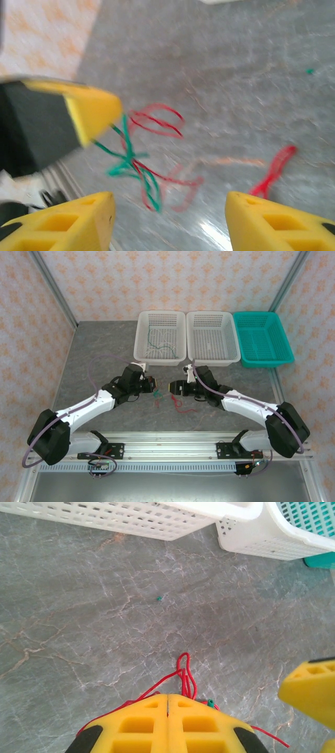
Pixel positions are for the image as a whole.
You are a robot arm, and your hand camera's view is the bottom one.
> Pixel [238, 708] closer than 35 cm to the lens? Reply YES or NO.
YES
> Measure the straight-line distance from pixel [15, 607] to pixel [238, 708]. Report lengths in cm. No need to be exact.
27 cm
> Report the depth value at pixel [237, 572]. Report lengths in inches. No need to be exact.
13 in
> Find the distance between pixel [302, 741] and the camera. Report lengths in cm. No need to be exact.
32 cm
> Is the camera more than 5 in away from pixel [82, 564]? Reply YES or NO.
YES
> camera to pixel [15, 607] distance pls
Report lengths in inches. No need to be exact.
7 in
